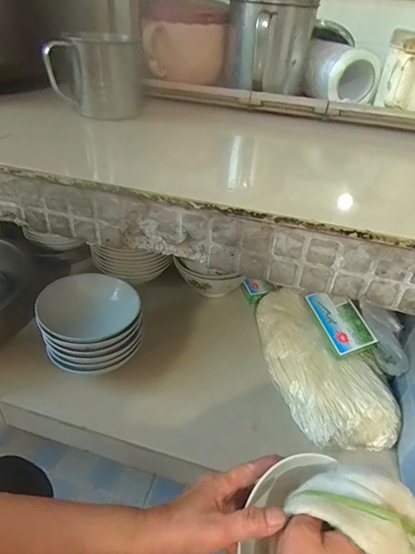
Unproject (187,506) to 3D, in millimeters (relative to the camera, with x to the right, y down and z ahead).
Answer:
(-18, 207, 335)

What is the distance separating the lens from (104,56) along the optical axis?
16.29 inches

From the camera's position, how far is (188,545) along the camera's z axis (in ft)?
1.035

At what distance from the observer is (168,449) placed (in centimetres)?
52.8

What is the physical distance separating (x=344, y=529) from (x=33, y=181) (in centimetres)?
39.9

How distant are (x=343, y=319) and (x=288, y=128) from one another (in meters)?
0.308

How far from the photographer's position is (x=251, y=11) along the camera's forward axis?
493 millimetres

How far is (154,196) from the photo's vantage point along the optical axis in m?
0.301

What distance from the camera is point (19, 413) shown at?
1.883ft

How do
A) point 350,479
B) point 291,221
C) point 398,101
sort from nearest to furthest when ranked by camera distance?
1. point 291,221
2. point 350,479
3. point 398,101

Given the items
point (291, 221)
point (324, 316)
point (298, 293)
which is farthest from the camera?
point (298, 293)

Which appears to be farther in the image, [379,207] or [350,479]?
[379,207]

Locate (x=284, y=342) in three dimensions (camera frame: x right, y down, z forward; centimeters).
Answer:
(13.2, 11.2, 63.2)

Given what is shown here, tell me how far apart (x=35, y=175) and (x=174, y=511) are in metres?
0.323

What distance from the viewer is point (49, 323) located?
0.562 meters

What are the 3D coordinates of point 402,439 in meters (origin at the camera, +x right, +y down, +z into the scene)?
(0.275, 0.229, 0.523)

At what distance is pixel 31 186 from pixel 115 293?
0.277 meters

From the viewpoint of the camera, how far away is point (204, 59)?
0.570 meters

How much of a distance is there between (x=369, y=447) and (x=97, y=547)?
39.0 centimetres

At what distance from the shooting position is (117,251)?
0.697 metres

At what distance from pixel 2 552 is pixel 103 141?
1.481 ft

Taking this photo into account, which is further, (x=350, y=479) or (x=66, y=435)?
(x=66, y=435)

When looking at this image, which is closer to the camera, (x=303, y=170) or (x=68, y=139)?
(x=68, y=139)
